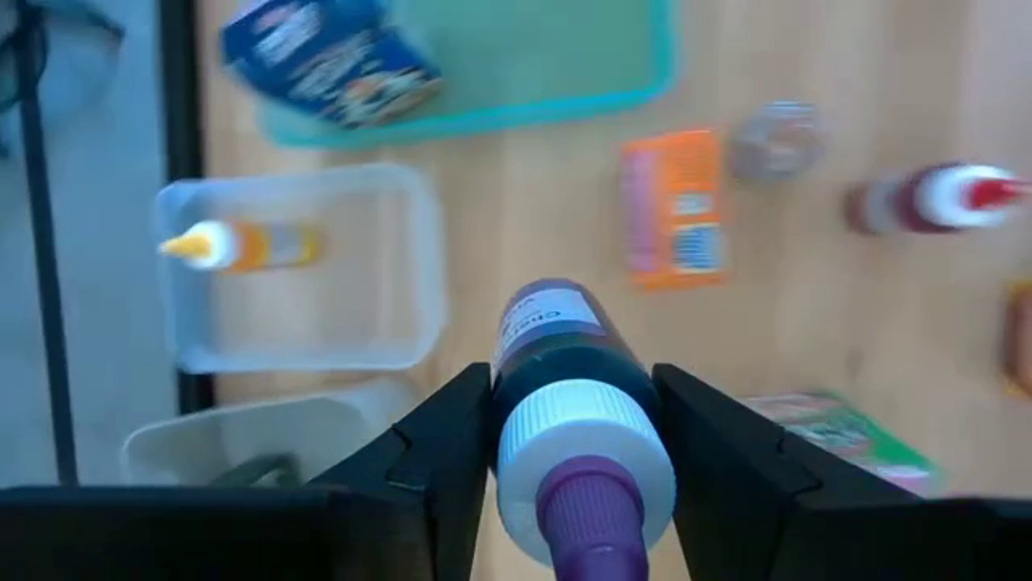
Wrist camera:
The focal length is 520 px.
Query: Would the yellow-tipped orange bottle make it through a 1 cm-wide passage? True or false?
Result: False
